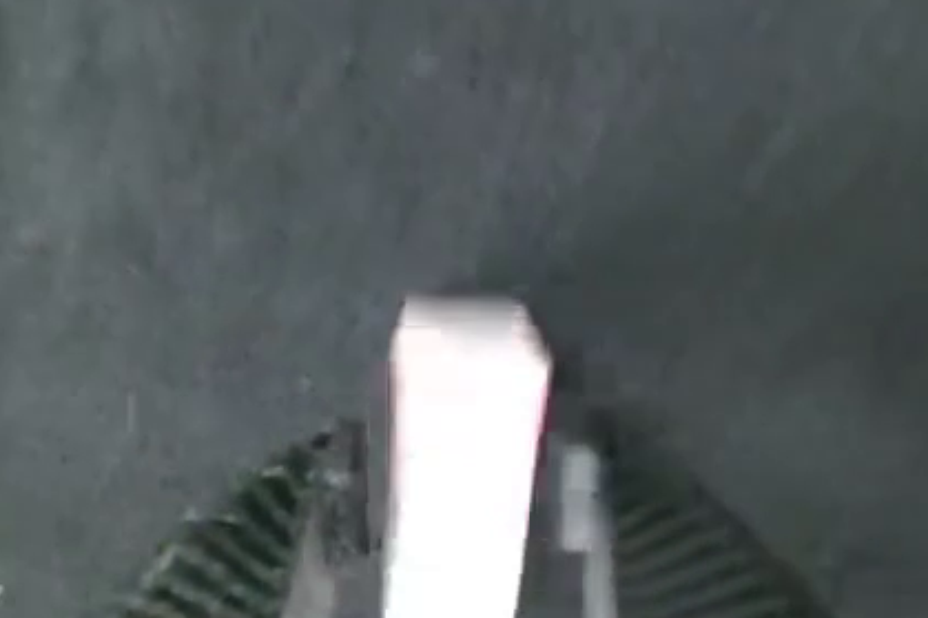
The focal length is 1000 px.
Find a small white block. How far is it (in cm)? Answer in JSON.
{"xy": [466, 559], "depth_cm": 12.9}
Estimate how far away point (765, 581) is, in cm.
9.9
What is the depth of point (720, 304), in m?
0.130
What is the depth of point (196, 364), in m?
0.138
